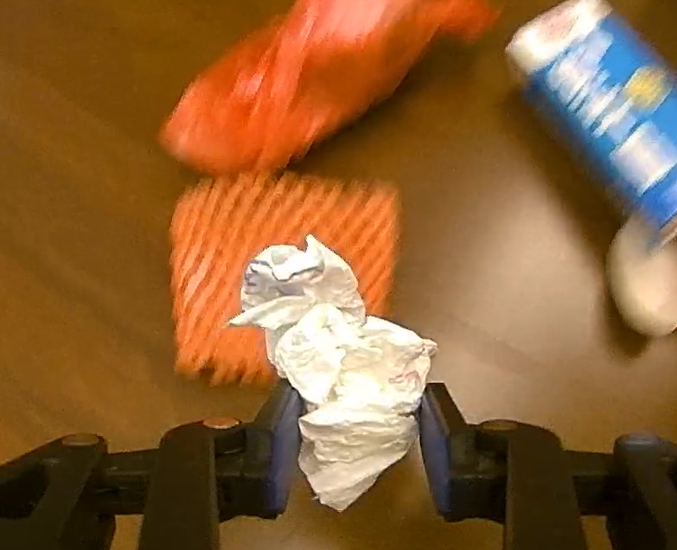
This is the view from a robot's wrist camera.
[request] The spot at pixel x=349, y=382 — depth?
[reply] 0.148 m
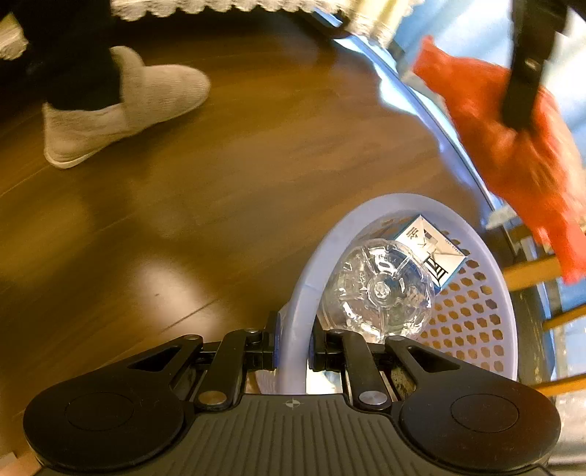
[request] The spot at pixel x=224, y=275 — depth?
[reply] 0.311 m
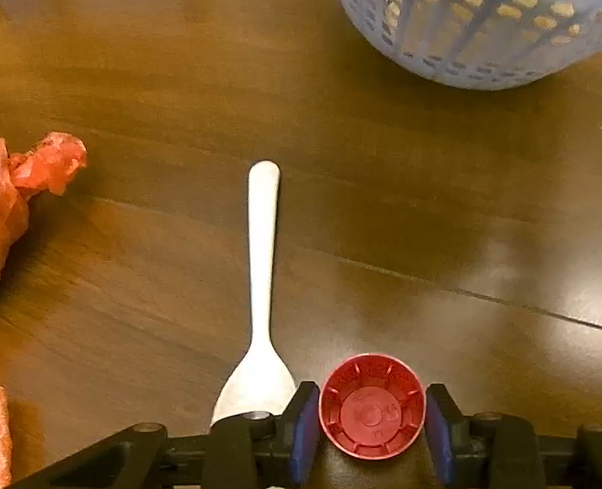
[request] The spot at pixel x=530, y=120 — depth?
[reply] 0.246 m
